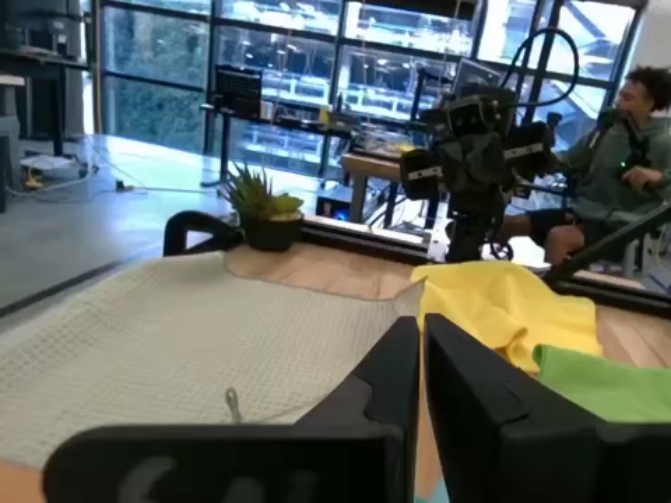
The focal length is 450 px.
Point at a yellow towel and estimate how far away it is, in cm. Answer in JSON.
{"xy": [491, 295], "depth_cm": 67.0}
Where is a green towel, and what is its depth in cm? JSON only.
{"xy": [628, 393], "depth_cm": 47.1}
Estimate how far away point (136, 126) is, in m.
4.462
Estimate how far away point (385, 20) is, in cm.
397.0
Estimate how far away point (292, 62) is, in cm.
413.2
